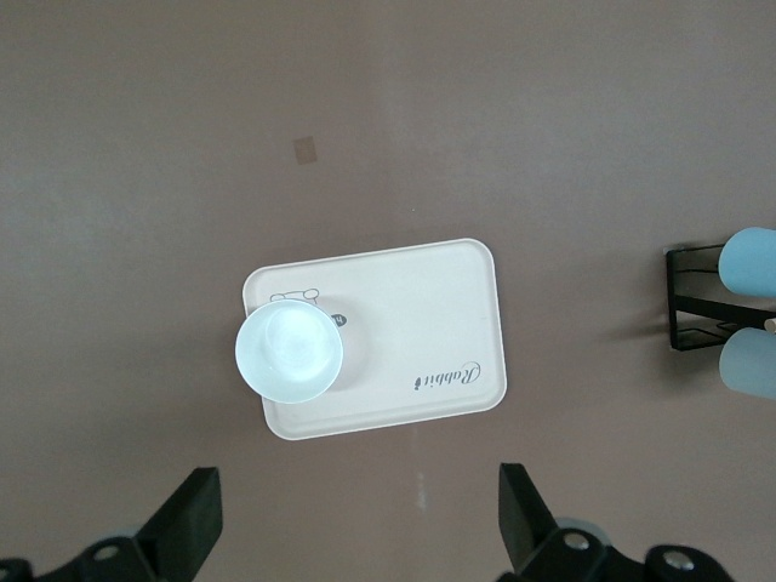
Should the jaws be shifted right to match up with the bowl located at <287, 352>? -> Nope
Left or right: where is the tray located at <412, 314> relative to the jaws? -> Right
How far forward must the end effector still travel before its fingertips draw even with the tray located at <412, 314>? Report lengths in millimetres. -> Around 424 millimetres
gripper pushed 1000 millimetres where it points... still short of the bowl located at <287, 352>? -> Nope
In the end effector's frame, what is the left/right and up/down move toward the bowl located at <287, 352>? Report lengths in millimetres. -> Left by 116 millimetres / down by 41 millimetres
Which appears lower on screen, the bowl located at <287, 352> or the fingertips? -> The fingertips
